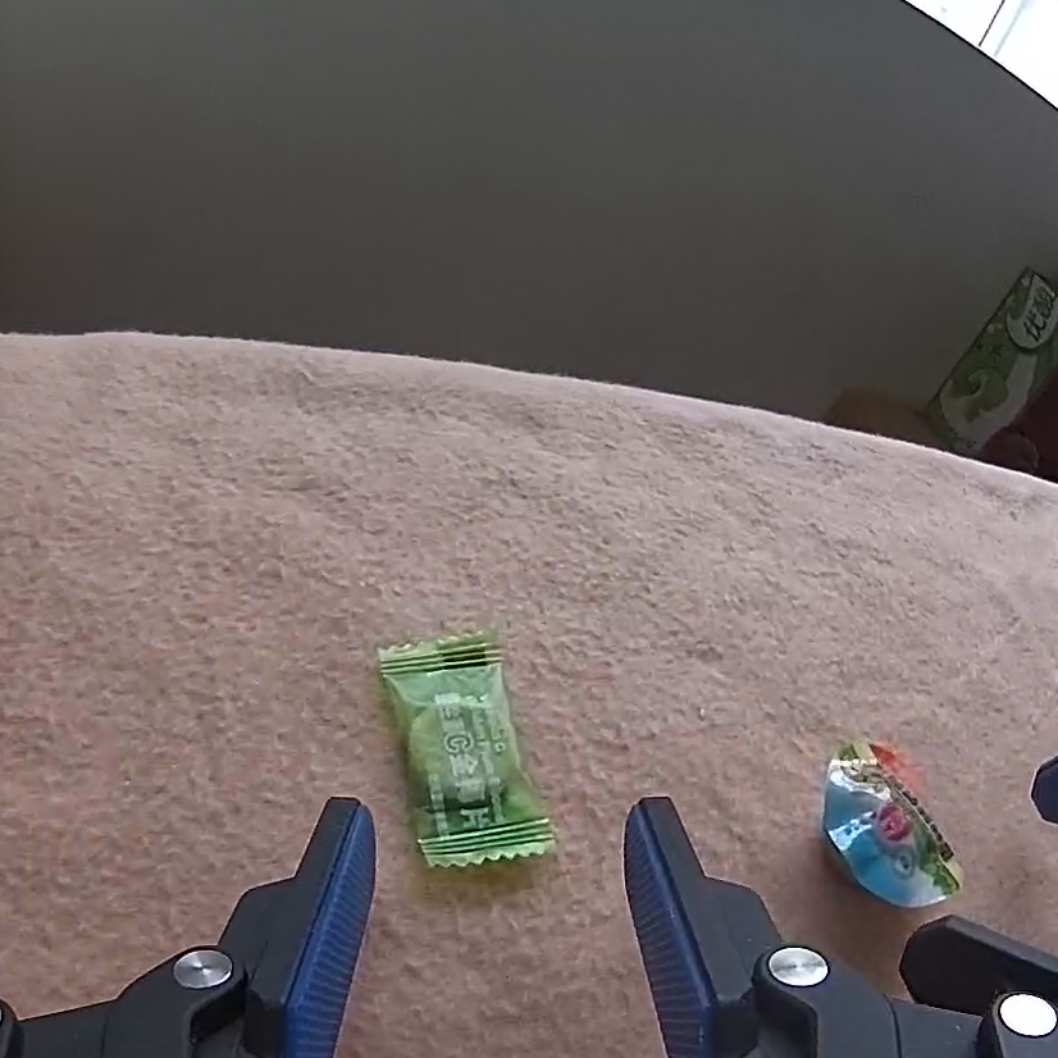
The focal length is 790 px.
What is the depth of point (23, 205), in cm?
48.9
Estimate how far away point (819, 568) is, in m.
0.21
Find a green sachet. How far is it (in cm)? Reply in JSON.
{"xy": [475, 807], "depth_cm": 14.0}
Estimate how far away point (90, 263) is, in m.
0.55
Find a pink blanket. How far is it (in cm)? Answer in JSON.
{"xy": [69, 685], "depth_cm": 13.2}
